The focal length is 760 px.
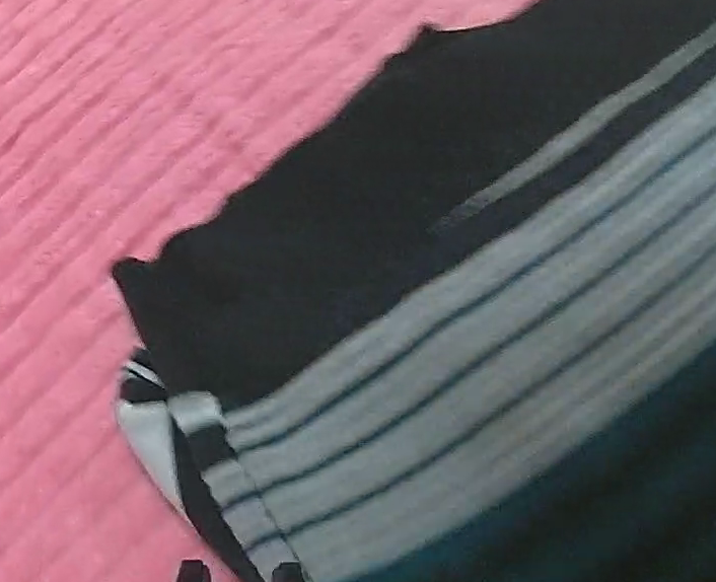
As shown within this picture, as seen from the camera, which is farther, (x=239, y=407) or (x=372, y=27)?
(x=372, y=27)

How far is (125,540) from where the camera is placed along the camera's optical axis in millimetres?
241

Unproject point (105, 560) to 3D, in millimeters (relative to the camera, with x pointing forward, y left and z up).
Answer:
(238, 87, -92)

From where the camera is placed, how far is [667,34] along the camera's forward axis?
270mm

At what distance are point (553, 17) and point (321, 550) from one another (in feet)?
0.710

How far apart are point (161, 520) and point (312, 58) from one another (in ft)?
0.643

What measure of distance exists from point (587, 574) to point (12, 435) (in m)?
0.209

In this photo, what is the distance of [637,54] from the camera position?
26.8cm

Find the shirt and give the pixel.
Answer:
(609,357)

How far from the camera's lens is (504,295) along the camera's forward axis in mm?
237

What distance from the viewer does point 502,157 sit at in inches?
10.11

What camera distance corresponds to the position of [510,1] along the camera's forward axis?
0.314 m

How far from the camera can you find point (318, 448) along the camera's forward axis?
22.7 cm

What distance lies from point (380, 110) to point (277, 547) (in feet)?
0.516

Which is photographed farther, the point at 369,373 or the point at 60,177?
the point at 60,177

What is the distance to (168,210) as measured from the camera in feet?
0.948

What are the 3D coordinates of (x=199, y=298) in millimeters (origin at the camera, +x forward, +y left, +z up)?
(256, 54, -2)
